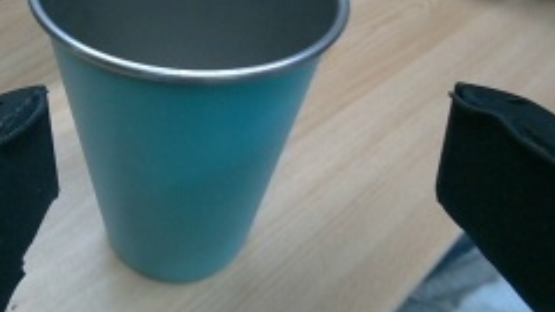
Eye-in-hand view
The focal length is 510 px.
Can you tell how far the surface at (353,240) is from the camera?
From the viewpoint of this photo, the surface at (353,240) is 22.5 centimeters away.
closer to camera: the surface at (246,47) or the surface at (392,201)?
Comparing the surface at (246,47) with the surface at (392,201), the nearer to the camera is the surface at (246,47).
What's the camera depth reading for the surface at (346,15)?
The surface at (346,15) has a depth from the camera of 13.3 centimeters.
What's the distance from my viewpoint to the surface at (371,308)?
Seen from the camera, the surface at (371,308) lies at a depth of 20.5 centimeters.
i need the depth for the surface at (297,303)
Looking through the camera, the surface at (297,303) is about 20.0 centimeters away.
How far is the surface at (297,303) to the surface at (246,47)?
The Euclidean distance from the surface at (297,303) to the surface at (246,47) measures 9.9 centimeters.
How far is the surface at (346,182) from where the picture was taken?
Seen from the camera, the surface at (346,182) lies at a depth of 24.6 centimeters.
